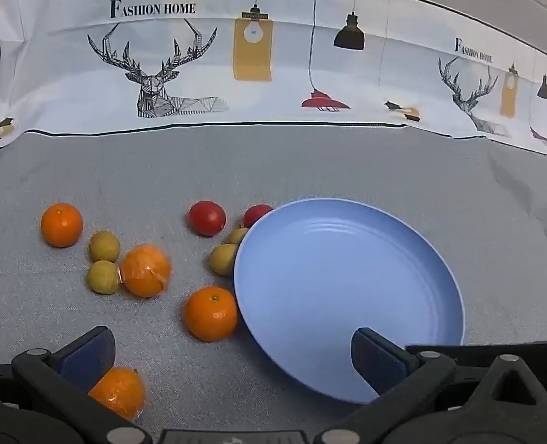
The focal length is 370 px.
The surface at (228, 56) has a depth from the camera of 54.0 centimetres.
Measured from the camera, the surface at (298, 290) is 29.0 centimetres away.
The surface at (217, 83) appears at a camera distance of 53.2 centimetres.
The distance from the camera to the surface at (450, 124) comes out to 61.5 centimetres.
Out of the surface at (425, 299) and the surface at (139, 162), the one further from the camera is the surface at (139, 162).
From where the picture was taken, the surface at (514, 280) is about 36.5 centimetres away.
